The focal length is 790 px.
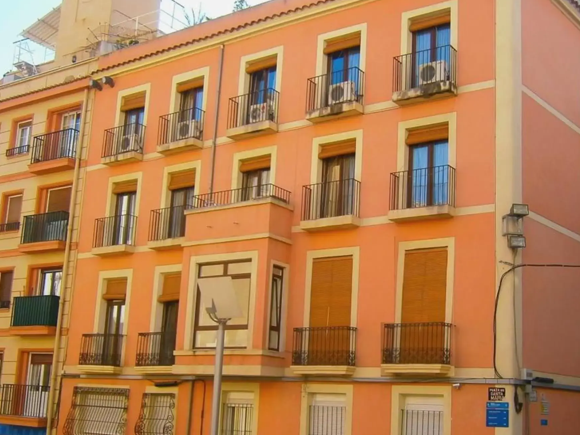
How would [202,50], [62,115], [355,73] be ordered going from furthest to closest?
1. [62,115]
2. [202,50]
3. [355,73]

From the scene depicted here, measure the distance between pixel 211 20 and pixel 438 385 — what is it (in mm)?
12513

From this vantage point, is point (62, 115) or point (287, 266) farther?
point (62, 115)

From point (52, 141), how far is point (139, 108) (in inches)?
152

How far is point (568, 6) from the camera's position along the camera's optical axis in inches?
763

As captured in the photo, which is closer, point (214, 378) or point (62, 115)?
point (214, 378)

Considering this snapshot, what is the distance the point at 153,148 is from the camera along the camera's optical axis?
23.7 meters

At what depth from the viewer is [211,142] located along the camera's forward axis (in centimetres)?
2207

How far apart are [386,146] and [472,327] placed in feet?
15.7

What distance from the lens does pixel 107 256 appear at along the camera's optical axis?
23.8 m

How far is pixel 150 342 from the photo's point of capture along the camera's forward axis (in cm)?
2172

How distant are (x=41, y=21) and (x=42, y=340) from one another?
15.0 m

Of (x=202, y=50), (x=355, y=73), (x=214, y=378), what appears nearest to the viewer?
(x=214, y=378)

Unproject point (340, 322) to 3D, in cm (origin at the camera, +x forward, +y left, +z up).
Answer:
(1817, -117, -243)

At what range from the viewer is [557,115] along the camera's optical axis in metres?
18.5

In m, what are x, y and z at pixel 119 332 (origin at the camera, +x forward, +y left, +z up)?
(23.19, 4.93, -3.36)

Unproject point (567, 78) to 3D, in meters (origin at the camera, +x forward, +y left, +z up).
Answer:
(19.28, -6.85, 3.43)

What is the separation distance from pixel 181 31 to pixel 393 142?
8.72m

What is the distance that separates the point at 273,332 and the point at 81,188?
9651 millimetres

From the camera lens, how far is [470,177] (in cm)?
1691

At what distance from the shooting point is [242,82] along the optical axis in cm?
2194

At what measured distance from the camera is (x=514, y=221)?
1601 centimetres

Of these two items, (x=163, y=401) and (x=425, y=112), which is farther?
(x=163, y=401)
